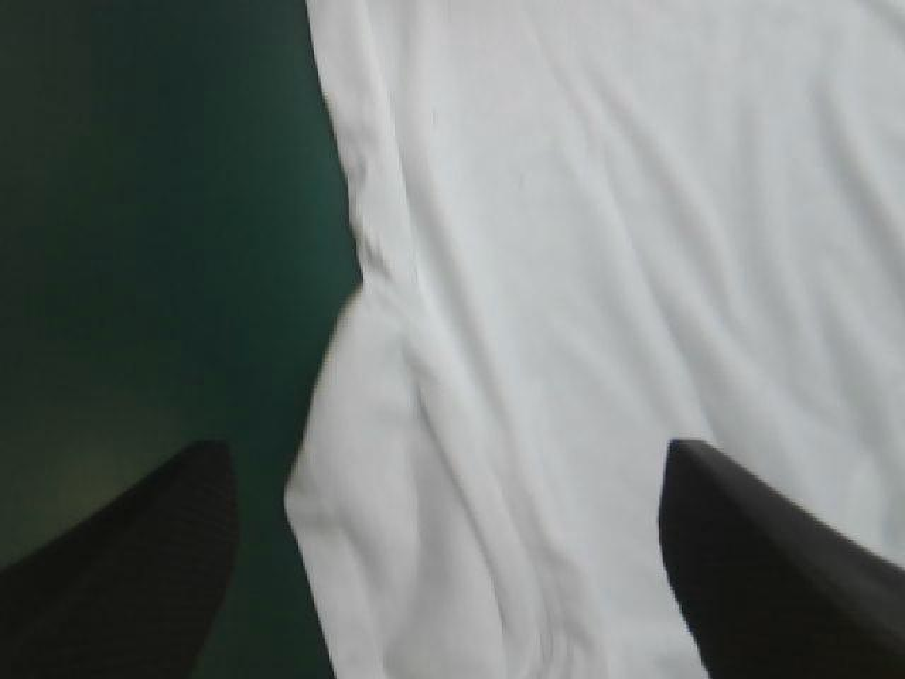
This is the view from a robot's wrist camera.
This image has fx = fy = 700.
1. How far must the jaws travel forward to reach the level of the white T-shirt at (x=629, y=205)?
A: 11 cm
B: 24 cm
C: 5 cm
B: 24 cm
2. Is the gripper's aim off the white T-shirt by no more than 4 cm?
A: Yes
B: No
B: No
